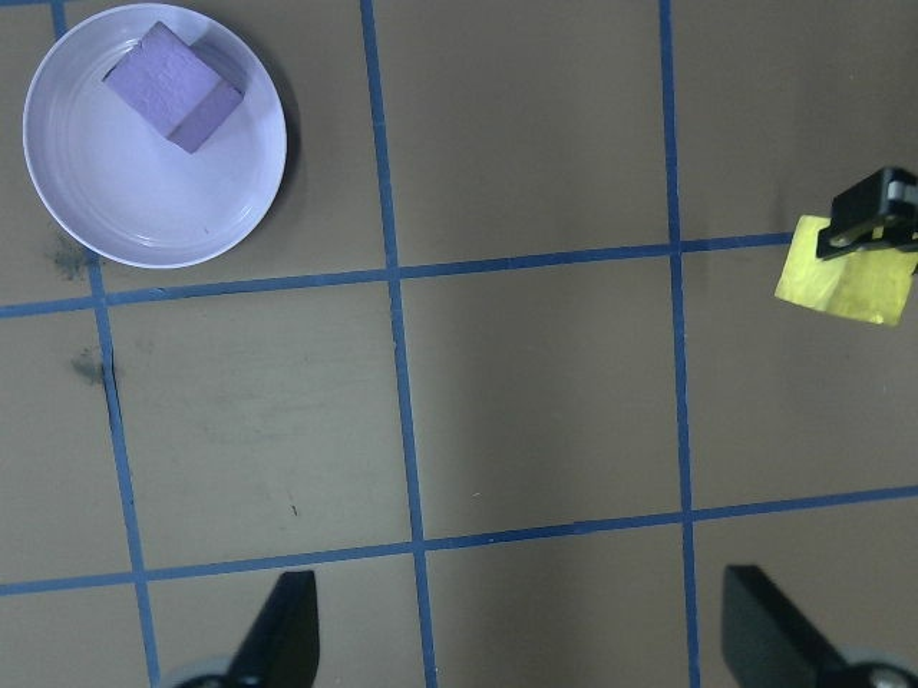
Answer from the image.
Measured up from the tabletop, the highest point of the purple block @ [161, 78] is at 6 cm.
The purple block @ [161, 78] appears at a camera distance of 47 cm.
